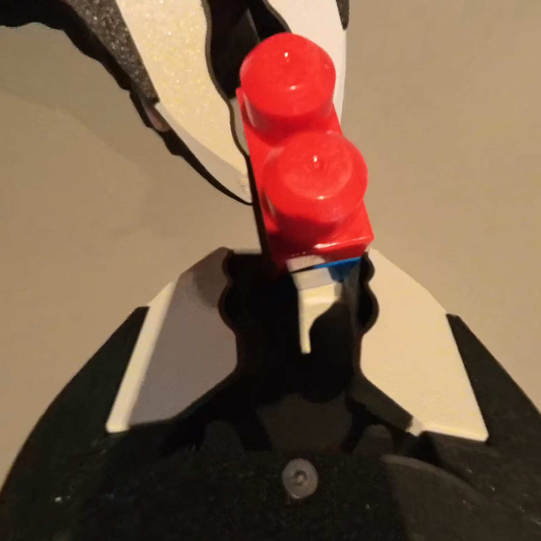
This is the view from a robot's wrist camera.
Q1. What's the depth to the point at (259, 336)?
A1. 14.0 centimeters

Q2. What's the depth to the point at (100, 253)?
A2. 15.5 centimeters

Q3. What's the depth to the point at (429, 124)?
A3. 15.8 centimeters

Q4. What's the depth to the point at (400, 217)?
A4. 14.8 centimeters

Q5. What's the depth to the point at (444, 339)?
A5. 7.5 centimeters

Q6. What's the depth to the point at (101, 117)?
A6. 17.2 centimeters

